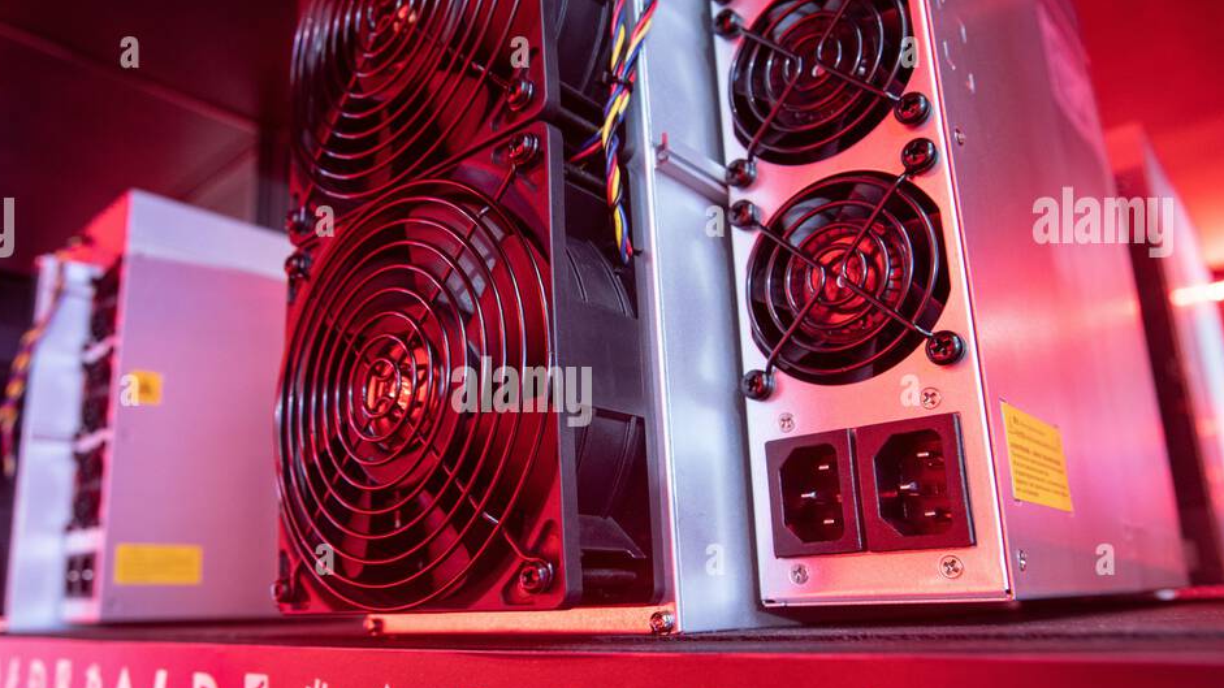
pixel (926, 164) depth value:
297 millimeters.
camera range to pixel (1115, 679):
172 millimeters.
the cooling fan @ (414, 403) distance from viewpoint:
311 millimeters.
pixel (342, 398) camera depth:
336 millimeters.
distance from the cooling fan @ (414, 403) to pixel (934, 126):
171 millimeters.
distance from camera to pixel (934, 126):
300 millimeters.
